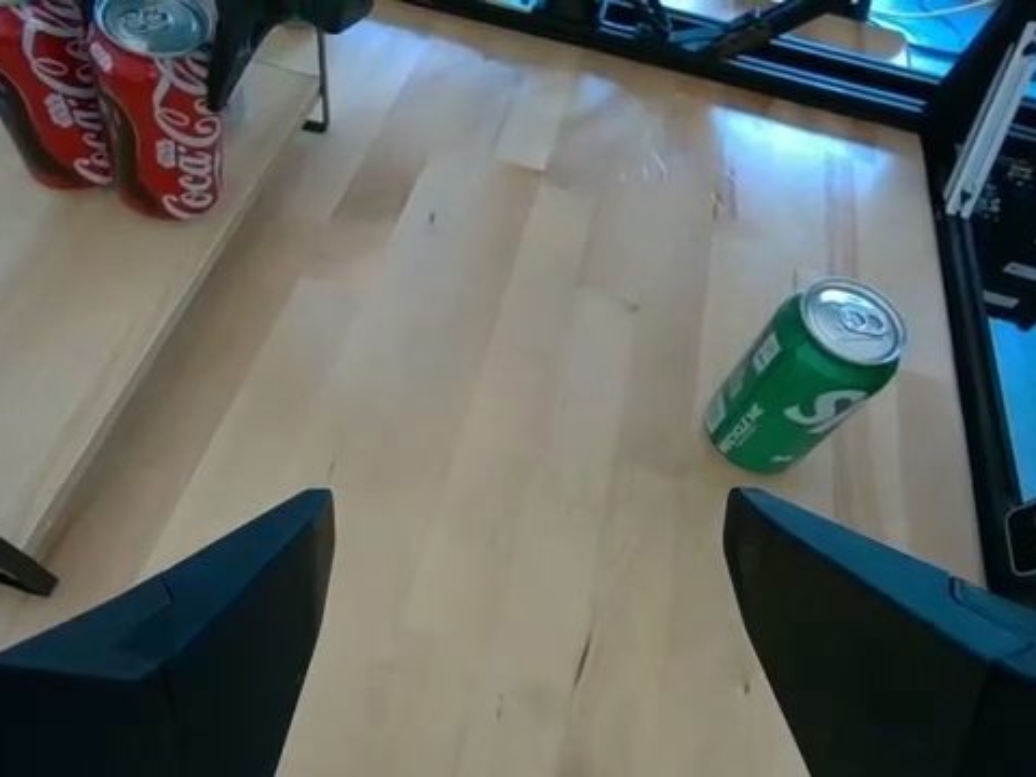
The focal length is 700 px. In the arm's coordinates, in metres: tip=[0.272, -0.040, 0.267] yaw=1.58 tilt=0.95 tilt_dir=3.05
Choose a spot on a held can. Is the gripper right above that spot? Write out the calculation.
Held can: at (160, 111)
Where the gripper would land: (408, 752)
Error right in the picture ~ -0.149 m
Error up in the picture ~ 0.283 m
Picture right, in the arm's axes = (cos(yaw), sin(yaw)) = (cos(1.58), sin(1.58)) = (-0.009, 1.000)
Picture up, in the arm's axes = (-sin(yaw), cos(yaw)) = (-1.000, -0.009)
Move = error right * picture right + error up * picture up = -0.149 * (-0.009, 1.000) + 0.283 * (-1.000, -0.009) = (-0.282, -0.152) m
Goal = tip + move = (0.272, -0.040) + (-0.282, -0.152) = (-0.010, -0.192) m
Length of the move = sqrt((-0.282)**2 + (-0.152)**2) = 0.320 m
Lined up (within 0.02 m)? 0.320 >= 0.02, so no
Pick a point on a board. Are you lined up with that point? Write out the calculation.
Board: at (42, 365)
Where the gripper would land: (408, 752)
Error right in the picture ~ -0.211 m
Error up in the picture ~ 0.183 m
Picture right, in the arm's axes = (cos(yaw), sin(yaw)) = (cos(1.58), sin(1.58)) = (-0.009, 1.000)
Picture up, in the arm's axes = (-sin(yaw), cos(yaw)) = (-1.000, -0.009)
Move = error right * picture right + error up * picture up = -0.211 * (-0.009, 1.000) + 0.183 * (-1.000, -0.009) = (-0.181, -0.213) m
Goal = tip + move = (0.272, -0.040) + (-0.181, -0.213) = (0.091, -0.253) m
Length of the move = sqrt((-0.181)**2 + (-0.213)**2) = 0.280 m
Lined up (within 0.02 m)? 0.280 >= 0.02, so no
